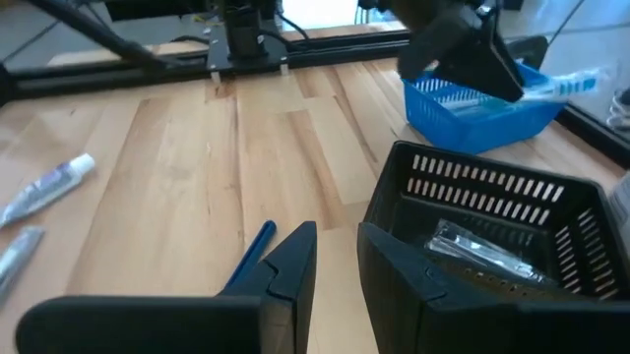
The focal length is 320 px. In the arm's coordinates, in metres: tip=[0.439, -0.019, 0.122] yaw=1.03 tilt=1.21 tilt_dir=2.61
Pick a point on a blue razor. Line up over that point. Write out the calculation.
Blue razor: pixel (247, 258)
Going straight down, the gripper lands: below the picture
Error right in the picture ~ -0.066 m
Error up in the picture ~ 0.081 m
Picture right, in the arm's axes = (cos(yaw), sin(yaw)) = (cos(1.03), sin(1.03)) = (0.515, 0.857)
Picture up, in the arm's axes = (-sin(yaw), cos(yaw)) = (-0.857, 0.515)
Move = error right * picture right + error up * picture up = -0.066 * (0.515, 0.857) + 0.081 * (-0.857, 0.515) = (-0.103, -0.015) m
Goal = tip + move = (0.439, -0.019) + (-0.103, -0.015) = (0.336, -0.034) m
Distance to move = sqrt((-0.103)**2 + (-0.015)**2) = 0.104 m
Lined up before the move (within 0.02 m)? 0.104 >= 0.02, so no
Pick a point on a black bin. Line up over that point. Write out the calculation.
Black bin: pixel (492, 226)
Going straight down, the gripper lands: below the picture
Error right in the picture ~ 0.140 m
Error up in the picture ~ 0.109 m
Picture right, in the arm's axes = (cos(yaw), sin(yaw)) = (cos(1.03), sin(1.03)) = (0.515, 0.857)
Picture up, in the arm's axes = (-sin(yaw), cos(yaw)) = (-0.857, 0.515)
Move = error right * picture right + error up * picture up = 0.140 * (0.515, 0.857) + 0.109 * (-0.857, 0.515) = (-0.021, 0.176) m
Goal = tip + move = (0.439, -0.019) + (-0.021, 0.176) = (0.418, 0.157) m
Distance to move = sqrt((-0.021)**2 + 0.176**2) = 0.177 m
Lined up before the move (within 0.02 m)? 0.177 >= 0.02, so no
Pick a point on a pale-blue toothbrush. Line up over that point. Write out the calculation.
Pale-blue toothbrush: pixel (561, 87)
Going straight down, the gripper lands: below the picture
Error right in the picture ~ 0.221 m
Error up in the picture ~ 0.212 m
Picture right, in the arm's axes = (cos(yaw), sin(yaw)) = (cos(1.03), sin(1.03)) = (0.515, 0.857)
Picture up, in the arm's axes = (-sin(yaw), cos(yaw)) = (-0.857, 0.515)
Move = error right * picture right + error up * picture up = 0.221 * (0.515, 0.857) + 0.212 * (-0.857, 0.515) = (-0.068, 0.299) m
Goal = tip + move = (0.439, -0.019) + (-0.068, 0.299) = (0.371, 0.280) m
Distance to move = sqrt((-0.068)**2 + 0.299**2) = 0.307 m
Lined up before the move (within 0.02 m)? 0.307 >= 0.02, so no
